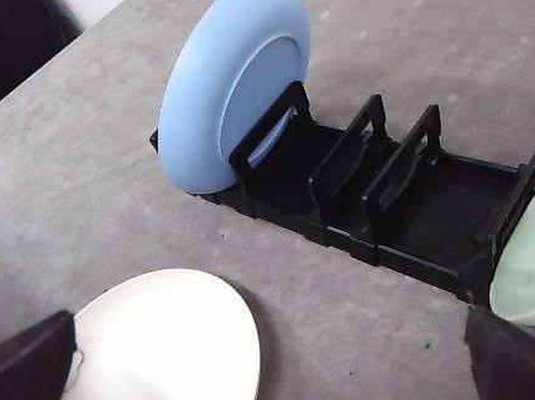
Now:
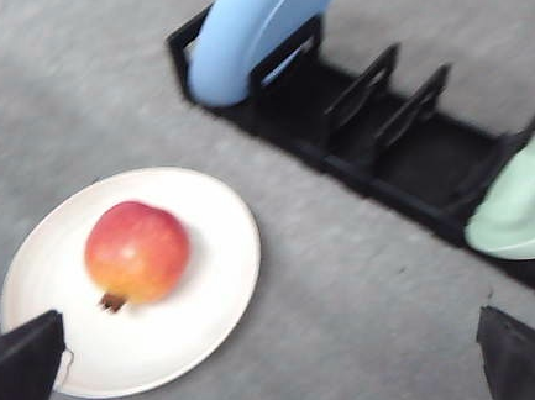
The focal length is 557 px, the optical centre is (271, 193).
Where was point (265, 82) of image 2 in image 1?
[253, 159]
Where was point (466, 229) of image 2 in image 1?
[492, 287]
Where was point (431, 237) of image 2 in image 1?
[456, 300]
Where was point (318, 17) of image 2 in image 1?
[296, 84]
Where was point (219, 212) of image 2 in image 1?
[221, 309]
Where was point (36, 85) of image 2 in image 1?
[52, 204]
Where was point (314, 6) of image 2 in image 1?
[287, 76]
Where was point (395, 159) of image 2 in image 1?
[405, 216]
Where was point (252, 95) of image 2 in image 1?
[240, 178]
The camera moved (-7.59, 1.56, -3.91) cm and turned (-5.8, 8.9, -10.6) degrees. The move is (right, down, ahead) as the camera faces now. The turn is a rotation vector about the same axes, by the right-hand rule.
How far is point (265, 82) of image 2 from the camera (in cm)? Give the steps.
Same point in image 1: (253, 159)
Lens distortion: small
Corrected for the turn = (253, 159) rotated by (5.8, -8.9, 10.6) degrees = (177, 90)
Shift in x = 177 - 265 = -88 px
Pixels from centre = 177 - 271 = -94 px
Depth = (focal length * move right - pixels from centre * move ahead) / shift = (557 * (-7.59) - (-94) * (-3.91)) / (-88) = (-4227.63 - 367.54) / (-88) = -4595.17 / (-88) = 52.2 cm
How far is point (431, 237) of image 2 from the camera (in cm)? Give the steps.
Same point in image 1: (456, 300)
Lens distortion: small
Corrected for the turn = (456, 300) rotated by (5.8, -8.9, 10.6) degrees = (346, 263)
Shift in x = 346 - 431 = -85 px
Pixels from centre = 346 - 271 = 75 px
Depth = (focal length * move right - pixels from centre * move ahead) / shift = (557 * (-7.59) - 75 * (-3.91)) / (-85) = (-4227.63 - (-293.25)) / (-85) = -3934.38 / (-85) = 46.3 cm
